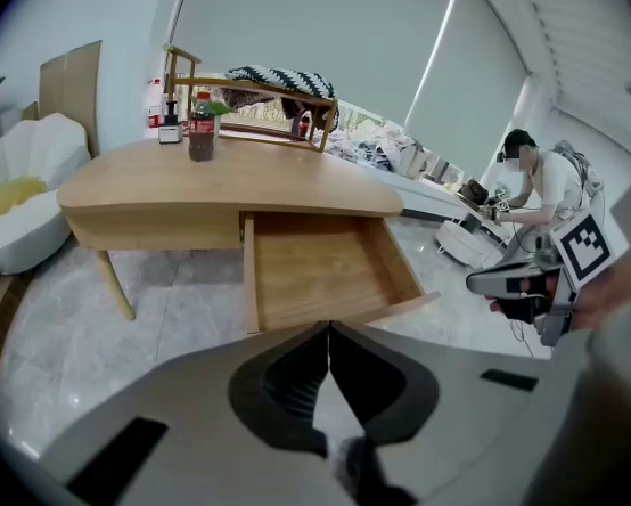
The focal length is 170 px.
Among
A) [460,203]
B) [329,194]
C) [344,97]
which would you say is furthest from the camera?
[460,203]

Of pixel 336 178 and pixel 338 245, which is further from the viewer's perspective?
pixel 336 178

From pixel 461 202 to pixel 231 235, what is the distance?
1482mm

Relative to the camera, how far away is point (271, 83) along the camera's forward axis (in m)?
0.45

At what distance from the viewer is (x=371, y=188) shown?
0.50m

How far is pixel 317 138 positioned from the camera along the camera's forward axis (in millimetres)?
1056

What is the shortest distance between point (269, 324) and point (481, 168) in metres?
2.93

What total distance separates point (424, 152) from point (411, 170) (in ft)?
0.66

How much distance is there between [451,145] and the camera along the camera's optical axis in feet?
4.20

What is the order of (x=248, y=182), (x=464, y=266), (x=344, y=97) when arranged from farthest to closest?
(x=464, y=266) → (x=344, y=97) → (x=248, y=182)

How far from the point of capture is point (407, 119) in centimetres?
106.2

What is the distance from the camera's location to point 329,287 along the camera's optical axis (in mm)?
355

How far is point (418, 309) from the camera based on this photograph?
0.78m

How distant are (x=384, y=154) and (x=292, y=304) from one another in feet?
4.14

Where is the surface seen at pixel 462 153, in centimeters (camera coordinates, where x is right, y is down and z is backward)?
(166.1, -111.7, -137.0)

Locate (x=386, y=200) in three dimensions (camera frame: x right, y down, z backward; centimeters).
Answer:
(20.4, -15.2, -45.7)

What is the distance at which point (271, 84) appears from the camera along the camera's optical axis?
45.8cm

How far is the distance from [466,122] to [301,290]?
2223 millimetres

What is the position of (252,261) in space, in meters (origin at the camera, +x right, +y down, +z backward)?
(-0.098, 0.014, -0.262)

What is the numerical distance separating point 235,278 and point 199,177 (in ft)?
1.51

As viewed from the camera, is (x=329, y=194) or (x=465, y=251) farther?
(x=465, y=251)

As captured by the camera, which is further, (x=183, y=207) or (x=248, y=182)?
(x=248, y=182)

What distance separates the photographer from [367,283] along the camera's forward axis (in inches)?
15.37
